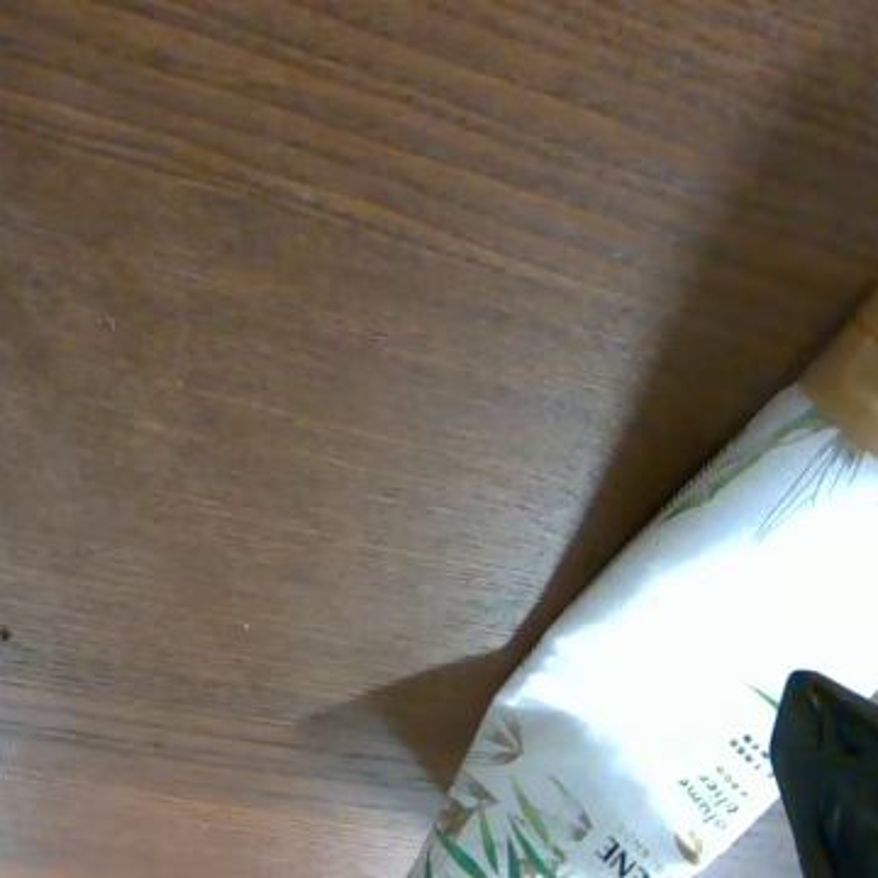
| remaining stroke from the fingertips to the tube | 6 centimeters |
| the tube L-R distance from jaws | 8 centimeters right |
